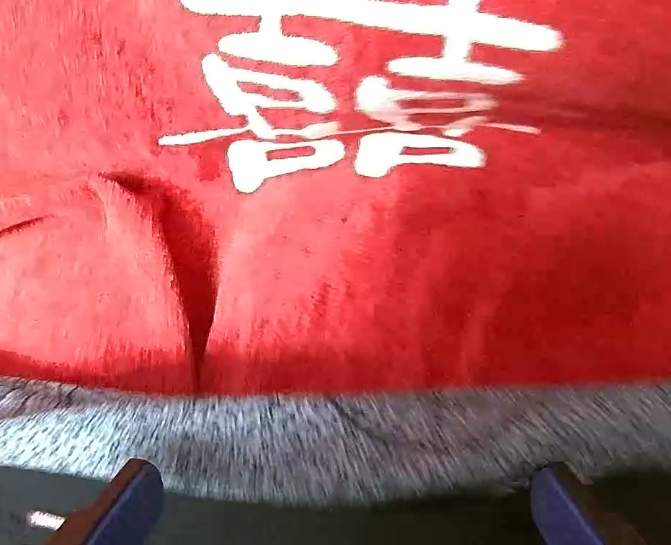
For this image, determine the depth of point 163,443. 11.3cm.
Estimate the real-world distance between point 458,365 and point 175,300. 12.6cm.
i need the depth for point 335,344 16.3cm.
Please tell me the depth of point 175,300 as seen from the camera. 19.3cm.
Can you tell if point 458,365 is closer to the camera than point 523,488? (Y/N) N.
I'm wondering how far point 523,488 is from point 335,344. 8.6cm.
